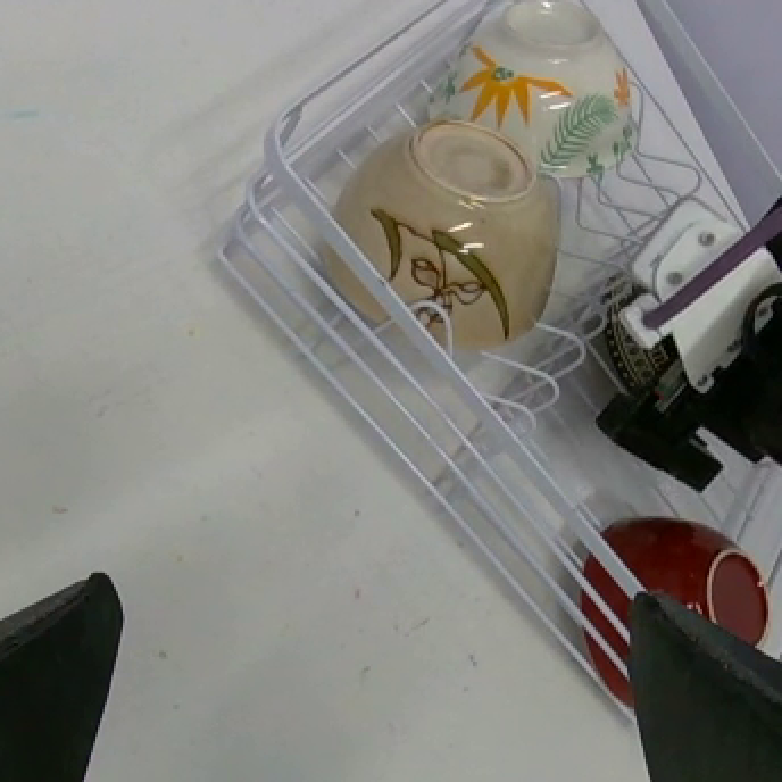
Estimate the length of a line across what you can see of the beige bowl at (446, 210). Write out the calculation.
Actual span ≈ 10.6 cm
Opposite edges: (381, 146), (543, 308)
Span in pixels = √((543 - 381)² + (308 - 146)²) = 229 px
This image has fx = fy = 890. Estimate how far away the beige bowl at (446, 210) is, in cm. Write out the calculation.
Depth = focal length × actual span / span in pixels = 890 × 10.6 / 229 = 41.2 cm
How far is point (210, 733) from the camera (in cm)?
39.1
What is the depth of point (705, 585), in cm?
46.7
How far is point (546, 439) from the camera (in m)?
0.54
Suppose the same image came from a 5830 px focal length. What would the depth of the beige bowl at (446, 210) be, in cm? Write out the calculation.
Depth = focal length × actual span / span in pixels = 5830 × 10.6 / 229 = 269.9 cm
